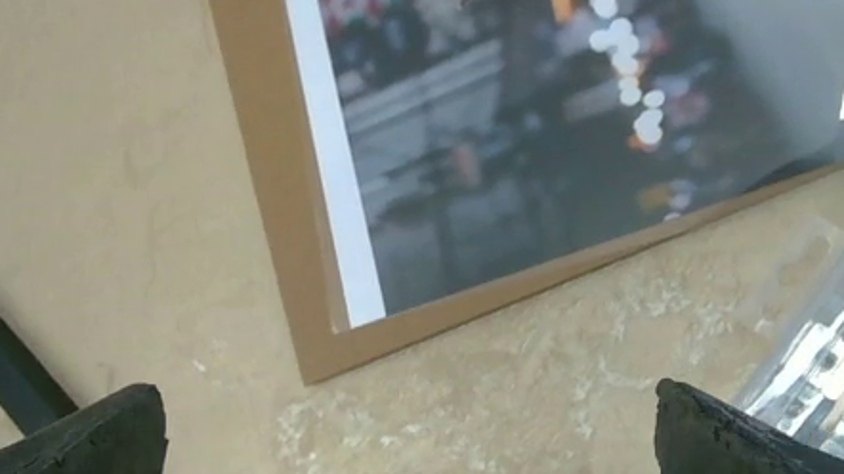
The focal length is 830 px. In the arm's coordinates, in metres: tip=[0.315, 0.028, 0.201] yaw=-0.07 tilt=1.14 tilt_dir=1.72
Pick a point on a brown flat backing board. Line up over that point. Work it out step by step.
Brown flat backing board: pixel (264, 75)
Where the gripper would land: (615, 454)
Offset right in the picture ≈ -0.157 m
Offset up in the picture ≈ 0.184 m
Picture right, in the arm's axes = (cos(yaw), sin(yaw)) = (cos(-0.07), sin(-0.07)) = (0.998, -0.070)
Picture up, in the arm's axes = (-sin(yaw), cos(yaw)) = (0.070, 0.998)
Move = offset right × picture right + offset up × picture up = -0.157 × (0.998, -0.070) + 0.184 × (0.070, 0.998) = (-0.144, 0.195) m
New position = tip + move = (0.315, 0.028) + (-0.144, 0.195) = (0.171, 0.223) m
Distance to move = √((-0.144)² + 0.195²) = 0.242 m
Already lined up (within 0.02 m)? 0.242 ≥ 0.02, so no
